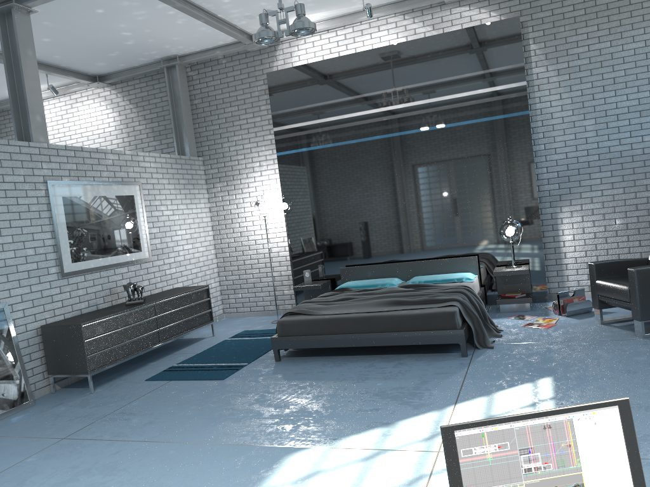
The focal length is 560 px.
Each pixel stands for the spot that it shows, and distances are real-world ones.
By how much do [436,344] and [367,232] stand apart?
9.23 ft

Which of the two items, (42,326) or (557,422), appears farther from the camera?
(42,326)

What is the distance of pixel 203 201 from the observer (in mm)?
8508

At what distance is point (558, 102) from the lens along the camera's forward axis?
269 inches

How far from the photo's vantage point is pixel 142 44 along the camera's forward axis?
7612 millimetres

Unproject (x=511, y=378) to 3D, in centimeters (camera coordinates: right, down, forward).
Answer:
(144, 104, 433)

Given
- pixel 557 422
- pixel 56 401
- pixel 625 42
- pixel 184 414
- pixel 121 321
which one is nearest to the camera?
pixel 557 422

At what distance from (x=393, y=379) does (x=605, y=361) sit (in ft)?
5.51

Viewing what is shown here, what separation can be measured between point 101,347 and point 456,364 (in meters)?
3.41

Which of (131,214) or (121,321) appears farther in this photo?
(131,214)

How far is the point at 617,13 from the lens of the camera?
6537 millimetres

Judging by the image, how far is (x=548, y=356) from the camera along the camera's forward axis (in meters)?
4.76

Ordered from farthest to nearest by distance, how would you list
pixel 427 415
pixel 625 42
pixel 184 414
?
1. pixel 625 42
2. pixel 184 414
3. pixel 427 415

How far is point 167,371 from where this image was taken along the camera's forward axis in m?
5.78

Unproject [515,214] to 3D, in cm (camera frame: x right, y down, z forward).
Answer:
(237, -36, 699)

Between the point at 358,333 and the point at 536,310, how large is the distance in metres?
2.50

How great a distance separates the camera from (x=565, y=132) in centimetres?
684

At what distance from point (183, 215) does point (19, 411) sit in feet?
11.7

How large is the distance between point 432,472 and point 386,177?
196 inches

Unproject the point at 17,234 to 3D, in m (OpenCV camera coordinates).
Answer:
(-2.95, -0.09, 5.40)

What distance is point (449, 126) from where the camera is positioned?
7.16 metres

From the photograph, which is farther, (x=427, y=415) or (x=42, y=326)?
(x=42, y=326)

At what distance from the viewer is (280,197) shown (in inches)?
324
